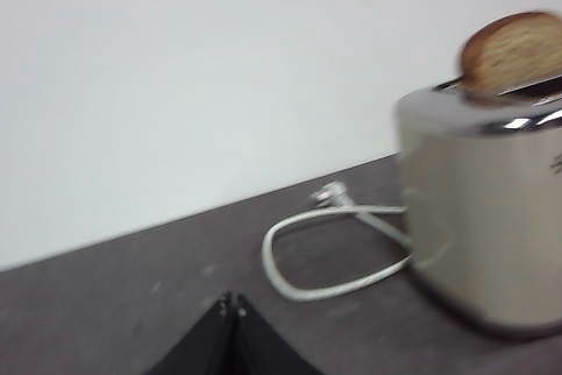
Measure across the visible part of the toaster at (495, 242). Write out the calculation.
Actual size ≈ 17.8 cm
Opposite edges: (495, 94), (495, 331)
Size in pixels = 331 - 94 = 237 px
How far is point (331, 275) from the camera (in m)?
0.564
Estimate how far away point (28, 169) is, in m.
0.742
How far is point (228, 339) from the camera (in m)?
0.110
